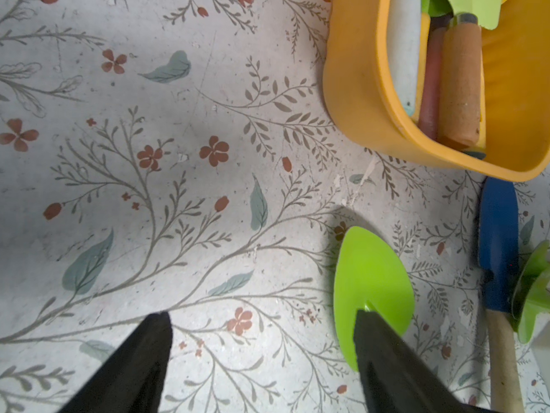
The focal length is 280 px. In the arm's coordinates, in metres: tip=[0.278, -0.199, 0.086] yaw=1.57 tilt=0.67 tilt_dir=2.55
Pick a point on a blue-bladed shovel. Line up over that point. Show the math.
Blue-bladed shovel: at (498, 230)
Spot straight below the gripper: (207, 271)
Gap right in the image ~ 0.264 m
Gap up in the image ~ 0.008 m
Image right, in the arm's axes = (cos(yaw), sin(yaw)) = (cos(1.57), sin(1.57)) = (0.001, 1.000)
Image up, in the arm's axes = (-sin(yaw), cos(yaw)) = (-1.000, 0.001)
Move = gap right * image right + gap up * image up = 0.264 * (0.001, 1.000) + 0.008 * (-1.000, 0.001) = (-0.008, 0.264) m
New position = tip + move = (0.278, -0.199) + (-0.008, 0.264) = (0.270, 0.065) m
Length of the move = sqrt((-0.008)**2 + 0.264**2) = 0.264 m
Lined up before moving (within 0.02 m)? 0.264 >= 0.02, so no
